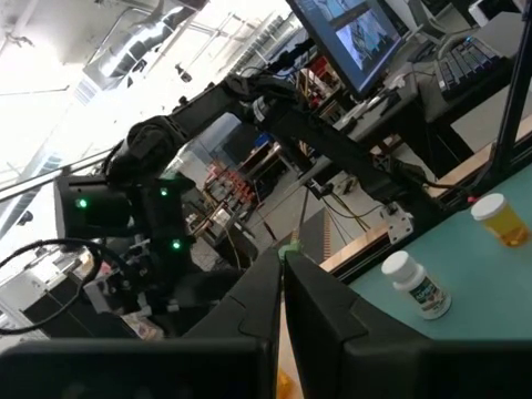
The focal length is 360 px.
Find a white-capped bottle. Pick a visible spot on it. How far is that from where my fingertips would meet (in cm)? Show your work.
Where the fingertips would meet: at (282, 265), depth ≈ 11.0 cm
White-capped bottle: at (402, 269), depth ≈ 48.3 cm
Ahead = object depth - fingertip depth = 48.3 - 11.0 = 37.3 cm
Right of the fingertips ≈ 19.7 cm
Down from the fingertips ≈ 7.1 cm
Distance = sqrt(ahead^2 + right^2 + down^2) = sqrt(37.3^2 + 19.7^2 + 7.1^2) = 42.8 cm
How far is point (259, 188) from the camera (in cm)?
450.2
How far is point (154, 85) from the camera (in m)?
4.350
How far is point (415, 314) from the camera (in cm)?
52.6
